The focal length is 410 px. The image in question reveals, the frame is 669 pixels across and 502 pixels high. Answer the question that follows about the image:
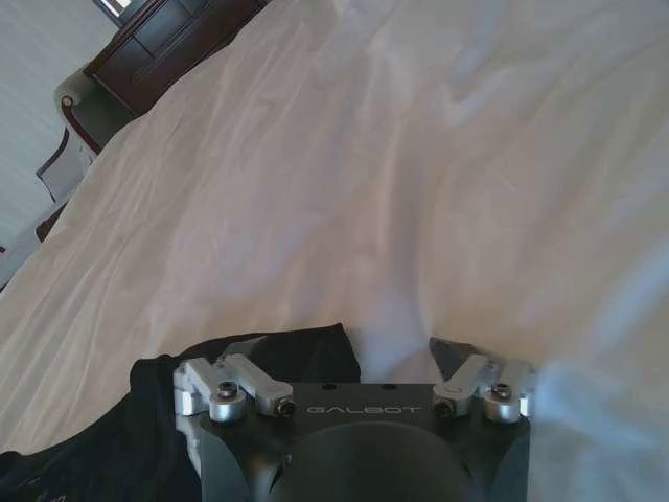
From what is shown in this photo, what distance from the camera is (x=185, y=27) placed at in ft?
8.045

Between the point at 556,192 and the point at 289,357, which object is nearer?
the point at 556,192

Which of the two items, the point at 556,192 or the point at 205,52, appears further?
the point at 205,52

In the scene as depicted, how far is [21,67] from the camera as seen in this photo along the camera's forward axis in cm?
288.1

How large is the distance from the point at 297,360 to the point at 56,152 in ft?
12.325

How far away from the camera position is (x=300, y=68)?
55.0 centimetres

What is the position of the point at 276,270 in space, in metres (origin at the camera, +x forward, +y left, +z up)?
(0.307, 0.040, -0.011)

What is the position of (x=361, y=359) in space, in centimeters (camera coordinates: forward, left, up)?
(21.5, -1.6, -5.5)

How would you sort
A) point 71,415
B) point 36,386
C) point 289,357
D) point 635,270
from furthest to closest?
point 36,386
point 71,415
point 289,357
point 635,270

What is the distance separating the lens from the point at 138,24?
2.413m

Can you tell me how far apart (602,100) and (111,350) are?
0.421 m

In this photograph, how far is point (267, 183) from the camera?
0.394 metres

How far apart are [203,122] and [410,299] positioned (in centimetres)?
62.3

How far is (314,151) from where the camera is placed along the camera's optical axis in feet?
1.260

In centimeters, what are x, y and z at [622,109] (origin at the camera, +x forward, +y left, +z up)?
(19.7, -14.2, 7.1)

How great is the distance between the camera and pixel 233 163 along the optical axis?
0.481 metres

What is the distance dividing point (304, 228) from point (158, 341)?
0.509 ft

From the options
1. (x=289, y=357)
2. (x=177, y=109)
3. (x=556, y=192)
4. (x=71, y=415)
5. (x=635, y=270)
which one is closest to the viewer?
(x=635, y=270)

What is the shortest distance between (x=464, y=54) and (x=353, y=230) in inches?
6.70

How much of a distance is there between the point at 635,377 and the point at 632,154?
99 mm

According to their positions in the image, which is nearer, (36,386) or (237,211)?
(237,211)

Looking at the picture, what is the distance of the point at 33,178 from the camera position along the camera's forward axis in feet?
11.088

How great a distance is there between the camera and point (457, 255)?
0.215 meters
